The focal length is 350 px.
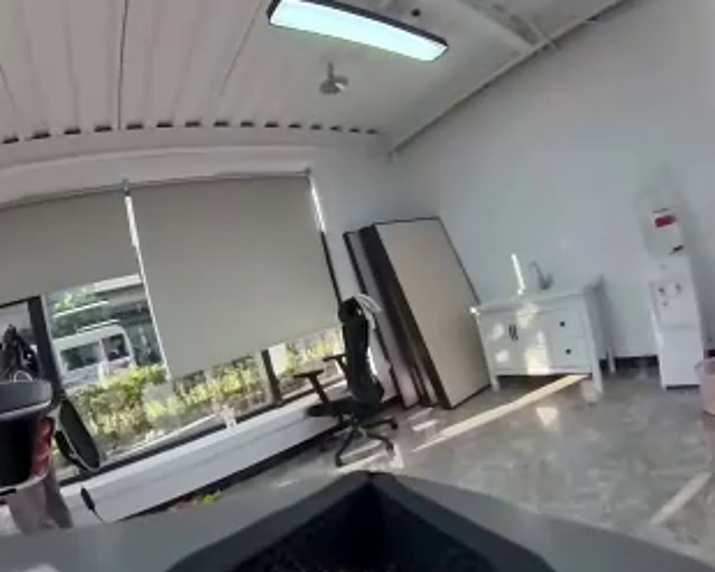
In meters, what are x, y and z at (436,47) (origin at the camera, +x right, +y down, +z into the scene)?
(0.492, -1.570, 2.016)

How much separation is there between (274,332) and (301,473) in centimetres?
127.9

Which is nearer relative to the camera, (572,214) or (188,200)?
(572,214)

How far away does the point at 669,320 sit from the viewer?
1.780 m

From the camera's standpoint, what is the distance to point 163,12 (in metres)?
1.569

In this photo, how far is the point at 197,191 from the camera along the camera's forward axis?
302.3 centimetres

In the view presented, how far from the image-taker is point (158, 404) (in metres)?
2.616

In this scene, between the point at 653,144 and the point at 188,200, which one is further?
the point at 188,200

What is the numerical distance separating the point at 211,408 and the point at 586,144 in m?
3.845

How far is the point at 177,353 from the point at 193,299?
0.463 m

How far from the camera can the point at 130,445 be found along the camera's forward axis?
7.976ft

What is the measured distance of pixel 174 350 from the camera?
2682 mm

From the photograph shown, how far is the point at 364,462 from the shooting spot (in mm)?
2365

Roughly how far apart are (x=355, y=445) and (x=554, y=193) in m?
2.721

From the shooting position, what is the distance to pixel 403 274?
3223 mm

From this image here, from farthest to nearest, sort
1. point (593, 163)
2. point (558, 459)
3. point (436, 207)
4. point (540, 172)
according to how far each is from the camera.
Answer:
point (436, 207), point (540, 172), point (593, 163), point (558, 459)

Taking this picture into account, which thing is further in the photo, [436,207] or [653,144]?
[436,207]

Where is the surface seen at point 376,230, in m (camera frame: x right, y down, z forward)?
(0.172, -0.531, 3.297)

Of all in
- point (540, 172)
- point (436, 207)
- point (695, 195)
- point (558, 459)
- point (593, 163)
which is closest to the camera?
point (558, 459)

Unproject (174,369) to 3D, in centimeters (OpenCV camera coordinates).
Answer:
(-149.8, 66.6, 265.2)

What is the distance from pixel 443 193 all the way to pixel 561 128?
1431mm

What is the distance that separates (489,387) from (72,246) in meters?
3.869

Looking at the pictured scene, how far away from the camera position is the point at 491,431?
2.246 meters
